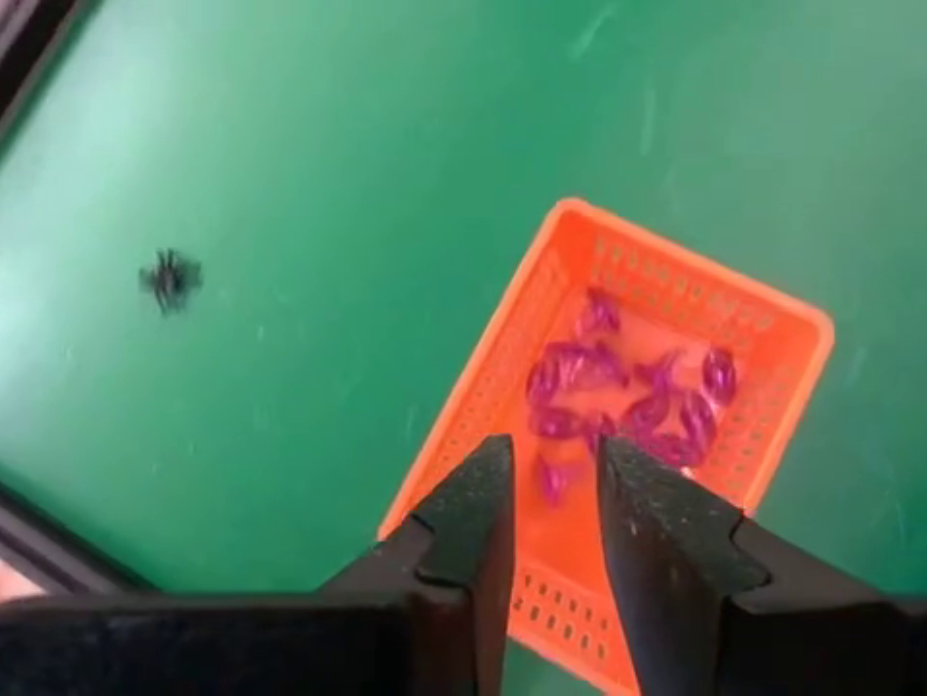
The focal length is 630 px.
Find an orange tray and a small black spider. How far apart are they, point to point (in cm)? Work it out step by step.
Orange tray: at (690, 302), depth ≈ 25.4 cm
Small black spider: at (170, 281), depth ≈ 31.7 cm
Offset in the image plane ≈ 24.6 cm
Depth offset = 31.7 - 25.4 = 6.3 cm
Total distance = √(offset in the image plane² + depth offset²) = √(24.6² + 6.3²) = 25.4 cm
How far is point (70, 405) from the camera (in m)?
0.313
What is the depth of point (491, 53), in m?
0.316
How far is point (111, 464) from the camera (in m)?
0.306
